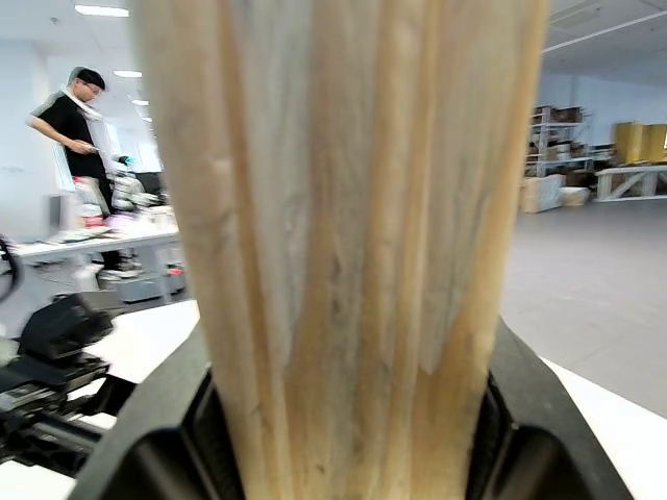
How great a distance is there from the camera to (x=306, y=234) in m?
0.060

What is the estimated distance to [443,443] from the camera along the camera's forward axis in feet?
0.205

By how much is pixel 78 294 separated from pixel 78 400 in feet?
0.225

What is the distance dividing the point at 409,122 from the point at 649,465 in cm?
37.6

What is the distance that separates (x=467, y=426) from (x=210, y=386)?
0.050 metres

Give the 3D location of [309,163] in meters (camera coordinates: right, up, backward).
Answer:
(-0.006, 0.018, -0.055)

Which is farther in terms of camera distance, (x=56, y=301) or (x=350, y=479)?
(x=56, y=301)

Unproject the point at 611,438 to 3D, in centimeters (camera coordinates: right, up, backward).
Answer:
(24.8, -16.2, -29.2)

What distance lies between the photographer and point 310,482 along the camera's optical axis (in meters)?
0.070

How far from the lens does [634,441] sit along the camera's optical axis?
285mm

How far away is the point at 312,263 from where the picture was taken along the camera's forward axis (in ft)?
0.201

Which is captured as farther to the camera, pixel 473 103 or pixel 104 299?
pixel 104 299

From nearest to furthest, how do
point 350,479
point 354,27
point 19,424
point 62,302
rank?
point 354,27 → point 350,479 → point 19,424 → point 62,302

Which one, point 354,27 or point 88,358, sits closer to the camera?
point 354,27

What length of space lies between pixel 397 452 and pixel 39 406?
20.9 centimetres

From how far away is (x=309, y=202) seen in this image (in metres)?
0.057

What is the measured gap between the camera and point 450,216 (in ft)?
0.186

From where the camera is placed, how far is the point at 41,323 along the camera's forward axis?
0.639 ft

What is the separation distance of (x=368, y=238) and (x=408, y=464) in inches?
1.93

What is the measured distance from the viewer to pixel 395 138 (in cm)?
5.3

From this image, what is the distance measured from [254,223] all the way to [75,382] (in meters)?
0.215

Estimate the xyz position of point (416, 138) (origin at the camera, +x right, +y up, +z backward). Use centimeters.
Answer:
(1.2, 2.1, -5.3)

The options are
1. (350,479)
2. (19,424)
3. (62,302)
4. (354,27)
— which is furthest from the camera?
(62,302)
